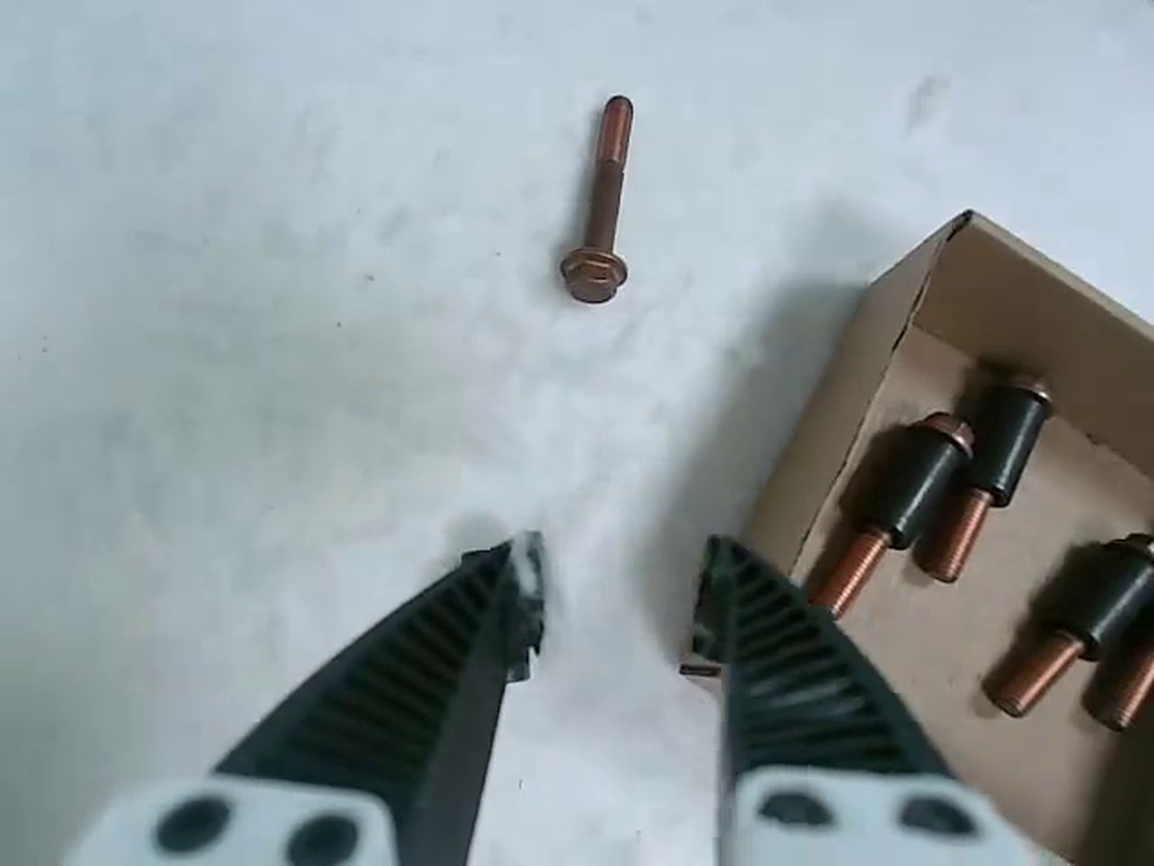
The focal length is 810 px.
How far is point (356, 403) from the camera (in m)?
0.234
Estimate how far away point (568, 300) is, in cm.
25.8
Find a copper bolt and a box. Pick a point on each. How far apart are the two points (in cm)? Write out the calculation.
Copper bolt: pixel (1028, 681), depth ≈ 24.0 cm
Box: pixel (970, 298), depth ≈ 25.1 cm
Difference in the image plane ≈ 11.5 cm
Depth difference = 25.1 - 24.0 = 1.1 cm
Straight-line distance = √(difference in the image plane² + depth difference²) = √(11.5² + 1.1²) = 11.6 cm
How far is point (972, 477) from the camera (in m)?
0.248
